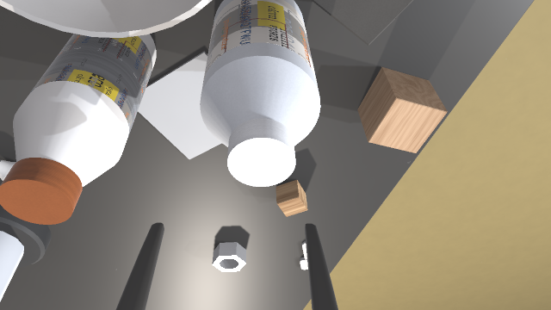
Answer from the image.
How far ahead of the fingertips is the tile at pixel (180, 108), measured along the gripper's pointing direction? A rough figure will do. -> 16 cm
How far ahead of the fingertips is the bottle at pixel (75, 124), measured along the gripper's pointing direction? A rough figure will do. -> 6 cm
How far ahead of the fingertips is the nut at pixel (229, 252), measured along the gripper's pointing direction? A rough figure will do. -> 16 cm
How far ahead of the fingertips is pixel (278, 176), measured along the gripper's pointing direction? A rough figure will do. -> 4 cm
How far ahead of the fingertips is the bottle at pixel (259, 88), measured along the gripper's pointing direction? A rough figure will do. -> 6 cm
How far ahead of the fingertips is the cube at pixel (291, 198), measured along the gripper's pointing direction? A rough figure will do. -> 15 cm
